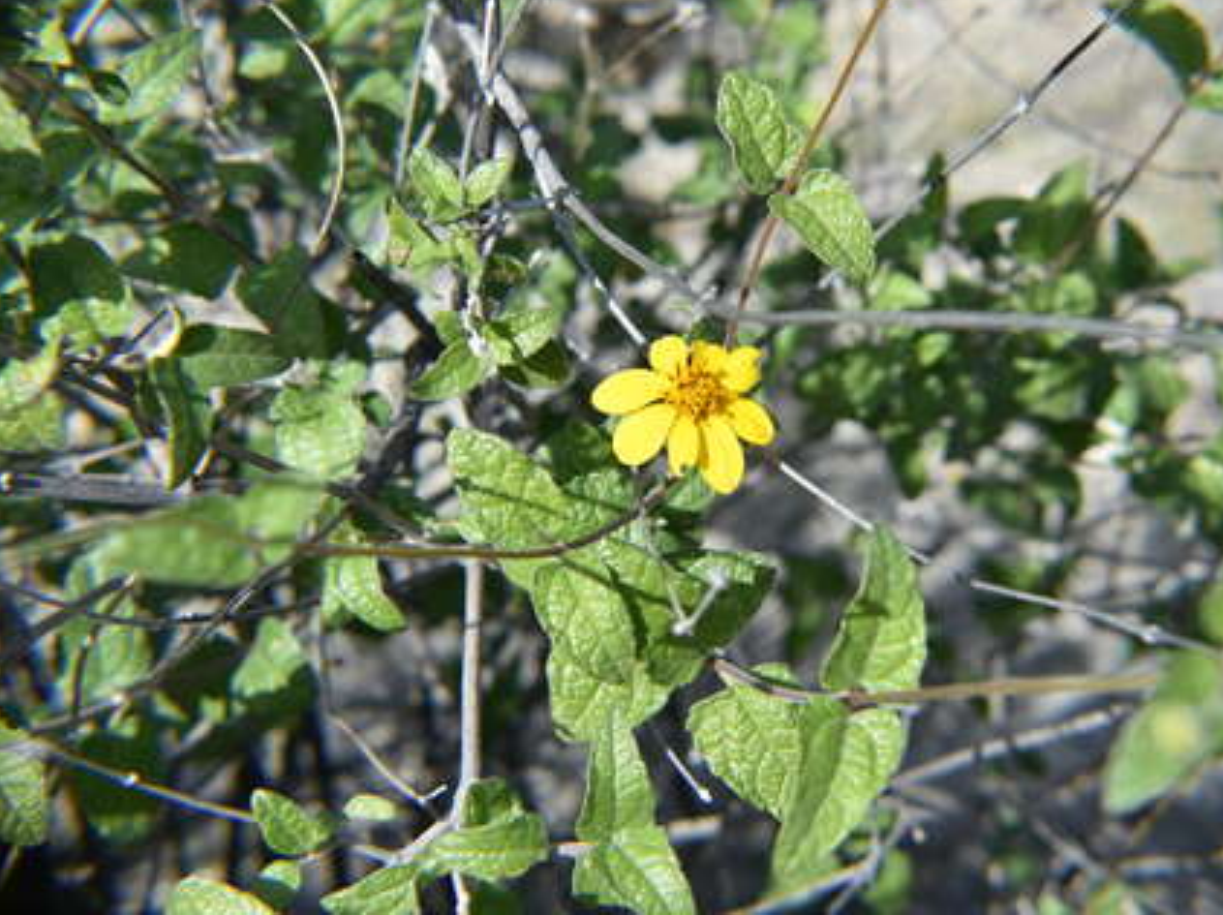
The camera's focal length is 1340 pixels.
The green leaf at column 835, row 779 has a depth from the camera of 19.9 cm.
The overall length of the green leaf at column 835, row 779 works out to 2.8 cm.
